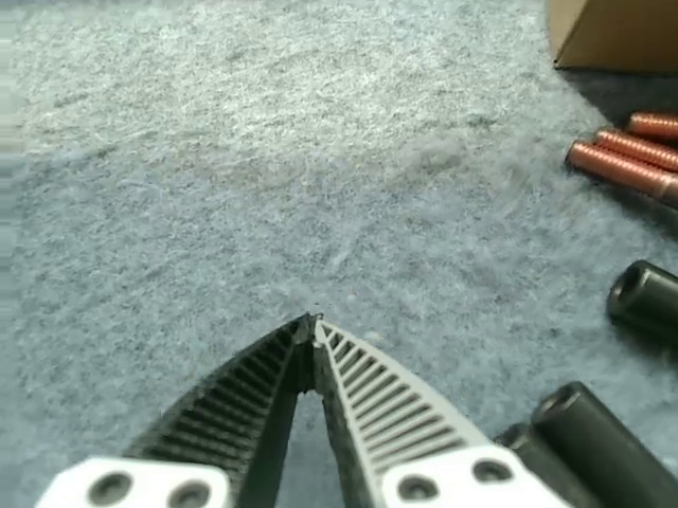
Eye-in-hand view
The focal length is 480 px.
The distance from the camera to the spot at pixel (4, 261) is 15.3 centimeters.
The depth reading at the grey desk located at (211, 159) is 16.3 centimeters.
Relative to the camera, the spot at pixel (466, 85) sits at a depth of 17.1 centimeters.
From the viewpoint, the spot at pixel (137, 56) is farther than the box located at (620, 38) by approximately 2.4 centimeters.
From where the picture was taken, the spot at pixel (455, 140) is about 16.3 centimeters away.
